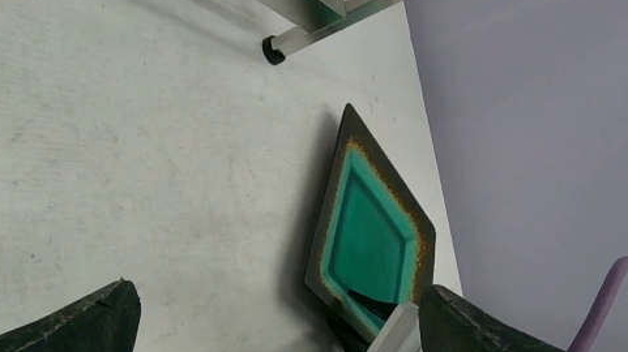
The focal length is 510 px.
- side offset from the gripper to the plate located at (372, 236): right by 0.08 metres
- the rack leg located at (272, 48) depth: 0.42 metres
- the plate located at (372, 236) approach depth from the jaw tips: 0.23 metres
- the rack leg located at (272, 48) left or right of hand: left
